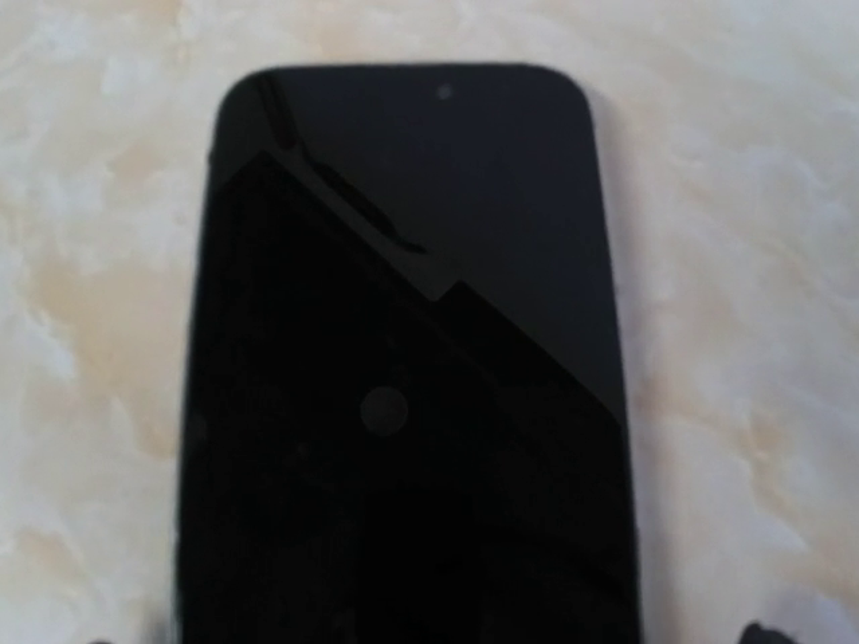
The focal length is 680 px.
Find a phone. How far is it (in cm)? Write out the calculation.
Location: (407, 450)
Edge pixels: (189, 354), (619, 354)
Size in pixels = 619 - 189 = 430 px
True size ~ 6.9 cm
Distance from the camera = focal length * true size / size in pixels = 680 * 6.9 / 430 = 10.9 cm
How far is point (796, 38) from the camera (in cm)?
14.6
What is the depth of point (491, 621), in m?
0.095
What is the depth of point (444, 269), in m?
0.112
